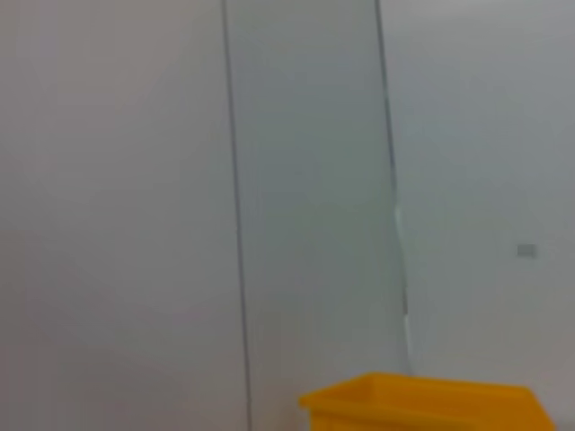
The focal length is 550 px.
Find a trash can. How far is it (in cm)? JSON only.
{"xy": [422, 402], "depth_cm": 59.4}
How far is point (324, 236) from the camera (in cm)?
75.3
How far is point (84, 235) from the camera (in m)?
0.478
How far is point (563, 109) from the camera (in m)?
0.796
